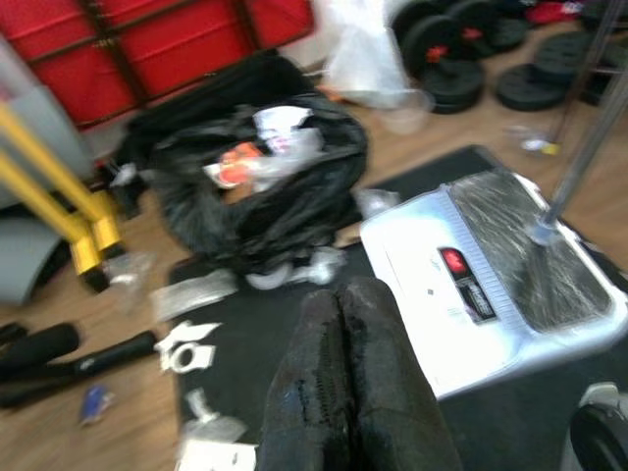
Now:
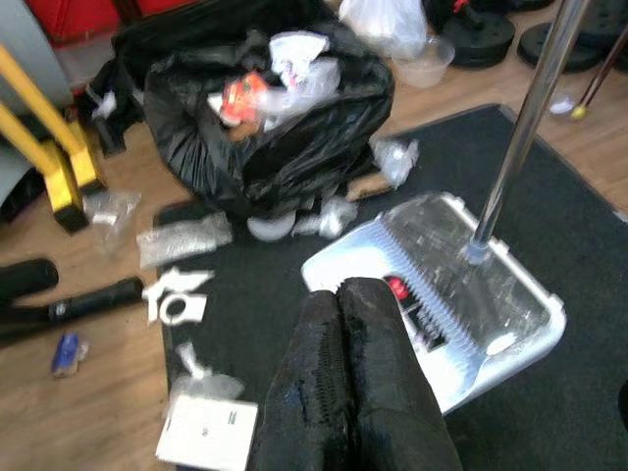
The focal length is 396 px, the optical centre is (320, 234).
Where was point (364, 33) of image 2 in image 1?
[349, 89]
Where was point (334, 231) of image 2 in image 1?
[323, 277]
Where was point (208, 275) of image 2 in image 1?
[213, 325]
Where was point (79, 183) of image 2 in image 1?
[100, 248]
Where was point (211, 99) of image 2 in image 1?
[209, 167]
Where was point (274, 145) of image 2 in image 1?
[264, 205]
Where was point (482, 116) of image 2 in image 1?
[459, 158]
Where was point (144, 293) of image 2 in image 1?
[157, 346]
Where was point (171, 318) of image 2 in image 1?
[181, 367]
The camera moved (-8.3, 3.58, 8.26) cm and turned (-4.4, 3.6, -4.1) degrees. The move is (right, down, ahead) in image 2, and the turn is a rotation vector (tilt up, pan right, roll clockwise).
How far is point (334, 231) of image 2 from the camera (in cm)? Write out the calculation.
In image 1: (323, 277)
Lens distortion: small
Without the rotation = (323, 277) rotated by (4.4, -3.6, 4.1) degrees = (296, 246)
Parallax in x = 296 - 334 = -38 px
Pixels from centre = 296 - 320 = -24 px
Depth = (focal length × move right - pixels from centre × move ahead) / parallax = (396 × (-8.3) - (-24) × 8.26) / (-38) = (-3286.8 - (-198.24)) / (-38) = -3088.56 / (-38) = 81.3 cm
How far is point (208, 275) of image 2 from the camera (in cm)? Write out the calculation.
In image 1: (213, 325)
Lens distortion: small
Without the rotation = (213, 325) rotated by (4.4, -3.6, 4.1) degrees = (182, 286)
Parallax in x = 182 - 208 = -26 px
Pixels from centre = 182 - 320 = -138 px
Depth = (focal length × move right - pixels from centre × move ahead) / parallax = (396 × (-8.3) - (-138) × 8.26) / (-26) = (-3286.8 - (-1139.88)) / (-26) = -2146.92 / (-26) = 82.6 cm
